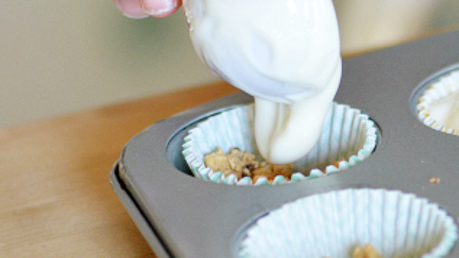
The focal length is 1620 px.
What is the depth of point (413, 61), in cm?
43.9
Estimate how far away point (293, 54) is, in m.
0.370
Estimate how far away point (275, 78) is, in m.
0.374
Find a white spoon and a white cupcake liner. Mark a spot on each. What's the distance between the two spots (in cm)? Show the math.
White spoon: pixel (254, 25), depth ~ 36.6 cm
White cupcake liner: pixel (342, 232), depth ~ 37.4 cm
Difference across the image ~ 5.2 cm
Depth difference = 37.4 - 36.6 = 0.8 cm
Total distance = sqrt(difference across the image**2 + depth difference**2) = sqrt(5.2**2 + 0.8**2) = 5.3 cm
